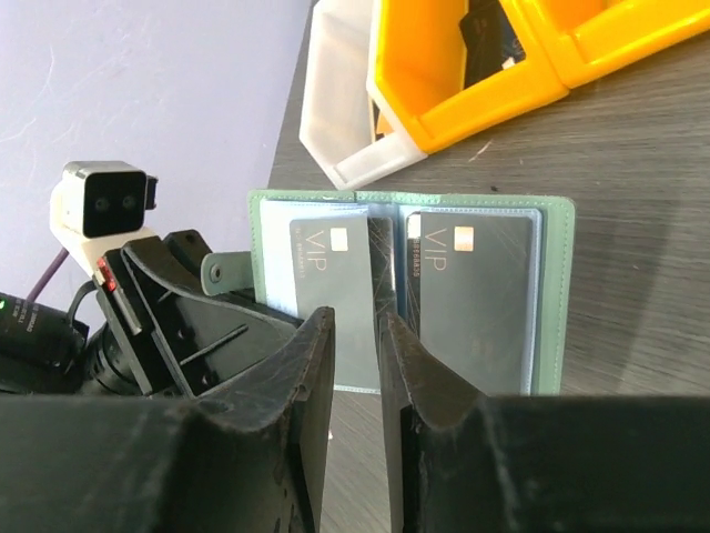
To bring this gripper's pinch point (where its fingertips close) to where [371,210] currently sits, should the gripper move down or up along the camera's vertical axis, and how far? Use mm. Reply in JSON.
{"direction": "up", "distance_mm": 43}

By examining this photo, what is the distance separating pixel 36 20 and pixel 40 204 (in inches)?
9.10

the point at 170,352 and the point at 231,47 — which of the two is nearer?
the point at 170,352

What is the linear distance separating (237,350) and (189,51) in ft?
1.948

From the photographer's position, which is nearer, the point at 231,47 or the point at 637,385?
the point at 637,385

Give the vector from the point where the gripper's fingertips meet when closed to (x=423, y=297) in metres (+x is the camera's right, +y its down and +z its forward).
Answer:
(0.030, -0.004, 0.064)

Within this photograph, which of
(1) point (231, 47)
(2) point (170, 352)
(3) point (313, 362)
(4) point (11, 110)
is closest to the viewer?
(3) point (313, 362)

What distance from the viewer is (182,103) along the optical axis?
27.92 inches

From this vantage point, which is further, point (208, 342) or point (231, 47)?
point (231, 47)

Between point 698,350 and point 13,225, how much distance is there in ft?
2.433

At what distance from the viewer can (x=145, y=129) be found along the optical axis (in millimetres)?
691

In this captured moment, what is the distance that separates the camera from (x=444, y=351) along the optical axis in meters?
0.212

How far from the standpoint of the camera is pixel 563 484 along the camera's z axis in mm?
31

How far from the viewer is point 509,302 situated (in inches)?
7.76

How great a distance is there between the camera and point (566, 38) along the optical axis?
0.244 meters

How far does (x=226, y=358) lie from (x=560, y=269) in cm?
17.9

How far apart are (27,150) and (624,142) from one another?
686 mm

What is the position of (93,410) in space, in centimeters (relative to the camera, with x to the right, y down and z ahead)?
(-1.9, 1.0, 3.4)

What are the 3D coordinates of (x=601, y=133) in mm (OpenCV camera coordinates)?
(143, -77, 273)

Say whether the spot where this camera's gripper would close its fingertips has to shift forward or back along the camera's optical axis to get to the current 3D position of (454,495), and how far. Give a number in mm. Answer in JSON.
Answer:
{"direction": "back", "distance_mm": 100}

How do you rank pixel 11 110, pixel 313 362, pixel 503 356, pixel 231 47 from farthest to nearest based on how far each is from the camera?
pixel 231 47, pixel 11 110, pixel 503 356, pixel 313 362

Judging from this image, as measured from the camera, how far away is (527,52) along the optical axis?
0.861 ft

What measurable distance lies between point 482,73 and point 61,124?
1.848 ft

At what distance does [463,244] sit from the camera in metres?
0.200

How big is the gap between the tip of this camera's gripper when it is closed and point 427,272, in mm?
70

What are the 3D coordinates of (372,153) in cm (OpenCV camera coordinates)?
(1.5, -9.4, 40.2)

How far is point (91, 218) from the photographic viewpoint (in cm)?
28.1
